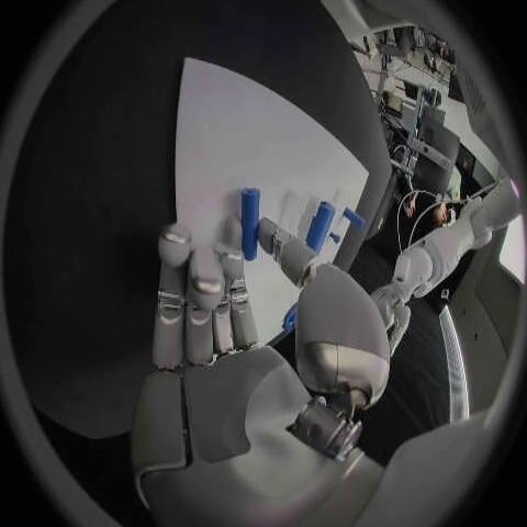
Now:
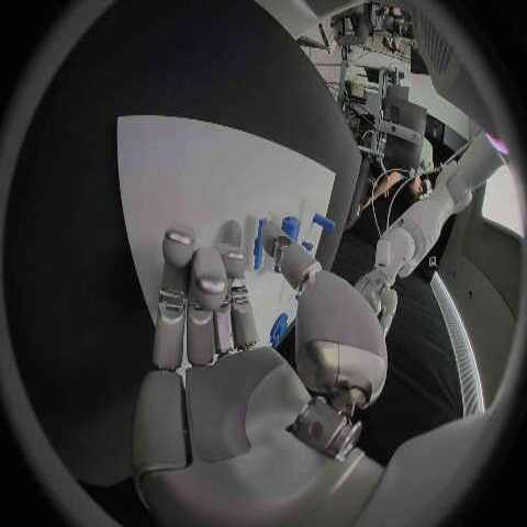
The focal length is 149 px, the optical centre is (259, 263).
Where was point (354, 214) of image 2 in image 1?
[375, 226]
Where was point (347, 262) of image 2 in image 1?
[362, 273]
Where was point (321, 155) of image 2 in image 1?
[358, 152]
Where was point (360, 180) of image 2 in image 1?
[387, 193]
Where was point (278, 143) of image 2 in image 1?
[325, 127]
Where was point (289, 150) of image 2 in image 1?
[333, 137]
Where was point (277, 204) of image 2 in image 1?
[316, 184]
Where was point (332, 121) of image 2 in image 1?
[371, 122]
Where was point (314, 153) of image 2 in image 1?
[353, 148]
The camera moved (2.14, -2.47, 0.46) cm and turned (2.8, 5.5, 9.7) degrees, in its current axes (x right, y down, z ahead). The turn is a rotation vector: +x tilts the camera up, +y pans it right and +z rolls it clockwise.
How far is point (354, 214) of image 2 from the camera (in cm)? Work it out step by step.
Match in image 1: (375, 226)
Lens distortion: too large to triangulate
Estimated depth ≈ 150.4 cm
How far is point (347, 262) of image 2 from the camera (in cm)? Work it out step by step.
Match in image 1: (362, 273)
Lens distortion: too large to triangulate
Estimated depth ≈ 205.4 cm
